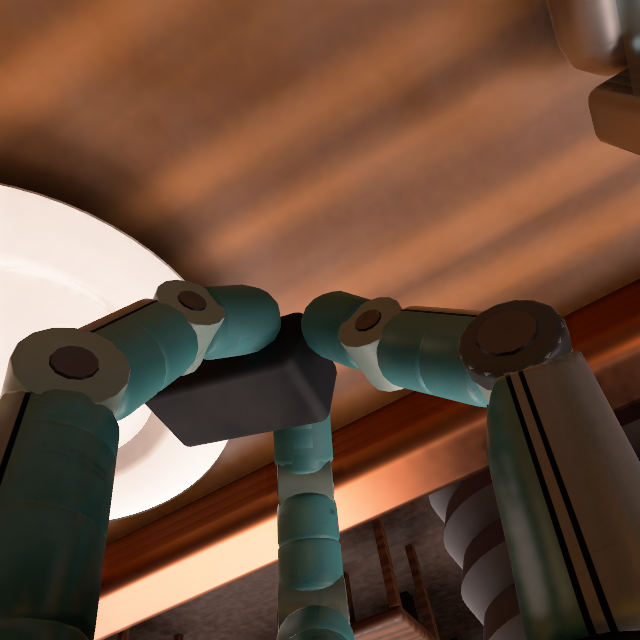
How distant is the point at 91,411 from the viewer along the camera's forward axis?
0.229ft

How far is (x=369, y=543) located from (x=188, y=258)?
7.635 ft

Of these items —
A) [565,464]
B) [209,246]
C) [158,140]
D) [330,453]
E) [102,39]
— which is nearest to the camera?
[565,464]

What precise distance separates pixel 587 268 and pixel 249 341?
256 millimetres

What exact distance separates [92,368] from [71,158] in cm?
19.5

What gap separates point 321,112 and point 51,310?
0.19 metres

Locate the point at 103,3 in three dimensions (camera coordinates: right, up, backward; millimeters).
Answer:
(-91, 134, -196)

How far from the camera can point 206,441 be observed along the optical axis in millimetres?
143

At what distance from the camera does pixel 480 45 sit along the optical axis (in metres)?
0.22

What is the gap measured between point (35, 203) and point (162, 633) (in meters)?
3.02

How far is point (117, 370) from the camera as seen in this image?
0.08 metres

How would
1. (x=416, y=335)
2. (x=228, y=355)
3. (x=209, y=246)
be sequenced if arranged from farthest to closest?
1. (x=209, y=246)
2. (x=228, y=355)
3. (x=416, y=335)

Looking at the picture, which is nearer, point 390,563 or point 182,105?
point 182,105

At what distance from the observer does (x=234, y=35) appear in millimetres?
207

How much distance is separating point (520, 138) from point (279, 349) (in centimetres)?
19.7

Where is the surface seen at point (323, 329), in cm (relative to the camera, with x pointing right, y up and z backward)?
(0.1, -0.2, -11.6)

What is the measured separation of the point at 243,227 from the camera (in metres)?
0.26

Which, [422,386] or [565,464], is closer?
[565,464]

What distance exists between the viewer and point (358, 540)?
2.25 meters

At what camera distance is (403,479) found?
0.32 metres

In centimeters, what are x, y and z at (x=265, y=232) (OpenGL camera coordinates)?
(-3.0, 4.9, -25.8)

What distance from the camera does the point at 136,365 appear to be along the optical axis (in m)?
0.08

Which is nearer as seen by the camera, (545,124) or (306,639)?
(306,639)
